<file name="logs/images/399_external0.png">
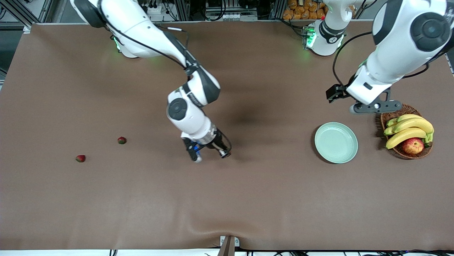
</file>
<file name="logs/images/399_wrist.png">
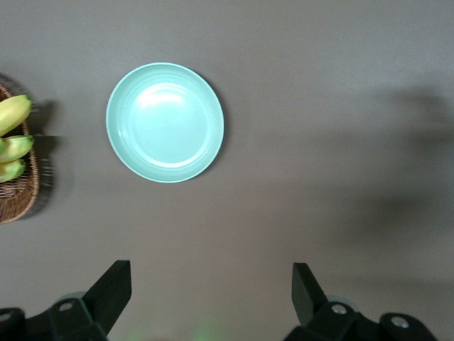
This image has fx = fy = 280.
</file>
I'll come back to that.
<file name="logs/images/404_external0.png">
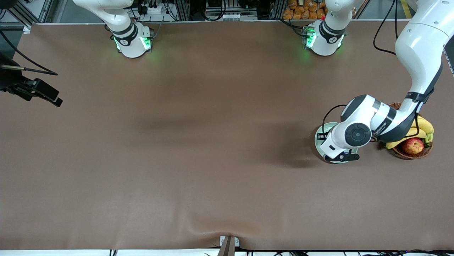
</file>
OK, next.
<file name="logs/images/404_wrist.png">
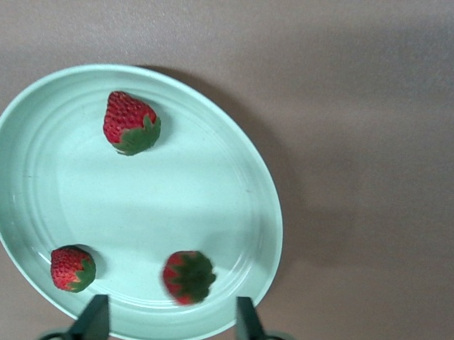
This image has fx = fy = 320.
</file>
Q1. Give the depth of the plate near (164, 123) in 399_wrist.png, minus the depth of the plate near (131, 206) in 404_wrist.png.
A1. 25.5 cm.

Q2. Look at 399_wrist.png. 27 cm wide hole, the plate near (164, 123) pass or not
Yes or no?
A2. Yes.

